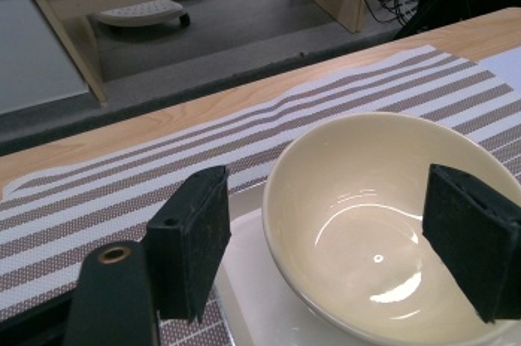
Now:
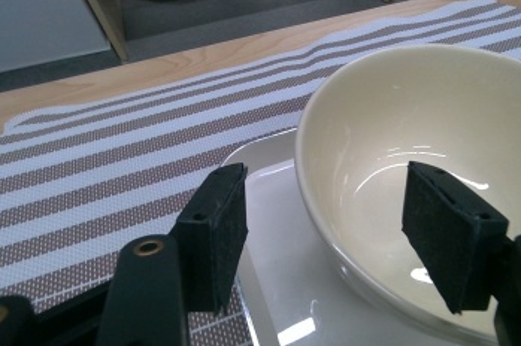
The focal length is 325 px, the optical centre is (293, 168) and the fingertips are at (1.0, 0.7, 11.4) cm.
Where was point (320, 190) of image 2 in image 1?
[285, 241]
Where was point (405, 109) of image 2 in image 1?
[352, 162]
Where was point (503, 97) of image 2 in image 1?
[428, 150]
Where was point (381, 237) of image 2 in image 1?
[342, 269]
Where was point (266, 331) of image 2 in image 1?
out of view
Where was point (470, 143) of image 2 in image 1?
[408, 185]
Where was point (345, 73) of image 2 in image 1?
[312, 133]
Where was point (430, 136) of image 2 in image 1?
[375, 181]
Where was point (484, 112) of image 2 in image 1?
[416, 161]
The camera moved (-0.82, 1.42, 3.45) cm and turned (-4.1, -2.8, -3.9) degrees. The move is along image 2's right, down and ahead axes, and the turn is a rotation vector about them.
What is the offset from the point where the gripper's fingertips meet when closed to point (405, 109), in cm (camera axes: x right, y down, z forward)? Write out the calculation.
Same point in image 1: (352, 162)
Lens distortion: small
Without the rotation = (352, 162) rotated by (4.1, 2.8, 3.9) degrees = (370, 143)
Shift in x = 370 - 405 = -35 px
Pixels from centre = 370 - 293 = 77 px
Depth = (focal length * move right - pixels from centre * move ahead) / shift = (325 * (-0.82) - 77 * 3.45) / (-35) = (-266.5 - 265.65) / (-35) = -532.15 / (-35) = 15.2 cm
Right of the camera = (x - centre x) * depth / focal length = (405 - 293) * 15.2 / 325 = 5.2 cm
Down from the camera = (y - centre y) * depth / focal length = (109 - 168) * 15.2 / 325 = -2.8 cm
Offset = (right, down, depth) - fingertips = (5.2, -2.8, 15.2) - (1.0, 0.7, 11.4) = (4.2, -3.5, 3.8) cm
Between the fingers? no
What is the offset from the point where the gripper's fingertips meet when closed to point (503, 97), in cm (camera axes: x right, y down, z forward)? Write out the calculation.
Same point in image 1: (428, 150)
Lens distortion: small
Without the rotation = (428, 150) rotated by (4.1, 2.8, 3.9) degrees = (450, 136)
Shift in x = 450 - 503 = -53 px
Pixels from centre = 450 - 293 = 157 px
Depth = (focal length * move right - pixels from centre * move ahead) / shift = (325 * (-0.82) - 157 * 3.45) / (-53) = (-266.5 - 541.65) / (-53) = -808.15 / (-53) = 15.2 cm
Right of the camera = (x - centre x) * depth / focal length = (503 - 293) * 15.2 / 325 = 9.8 cm
Down from the camera = (y - centre y) * depth / focal length = (97 - 168) * 15.2 / 325 = -3.3 cm
Offset = (right, down, depth) - fingertips = (9.8, -3.3, 15.2) - (1.0, 0.7, 11.4) = (8.8, -4.0, 3.8) cm
Between the fingers? no
